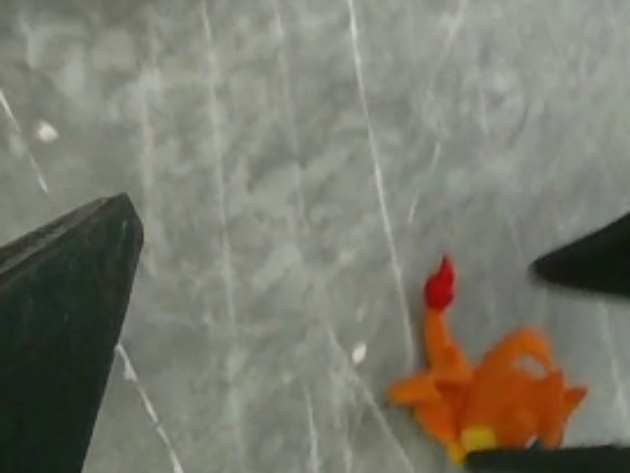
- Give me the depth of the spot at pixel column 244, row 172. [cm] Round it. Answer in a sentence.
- From the lens, the spot at pixel column 244, row 172 is about 36 cm away.
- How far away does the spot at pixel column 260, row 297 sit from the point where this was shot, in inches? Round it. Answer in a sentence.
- The spot at pixel column 260, row 297 is at a depth of 14 in.
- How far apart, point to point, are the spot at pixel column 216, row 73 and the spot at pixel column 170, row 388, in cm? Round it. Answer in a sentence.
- The spot at pixel column 216, row 73 and the spot at pixel column 170, row 388 are 12 cm apart.
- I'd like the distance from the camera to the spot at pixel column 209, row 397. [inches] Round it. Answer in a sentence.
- The depth of the spot at pixel column 209, row 397 is 13 in.
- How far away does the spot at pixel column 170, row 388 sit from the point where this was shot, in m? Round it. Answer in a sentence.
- The spot at pixel column 170, row 388 has a depth from the camera of 0.32 m.
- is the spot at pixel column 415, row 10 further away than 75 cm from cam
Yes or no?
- no
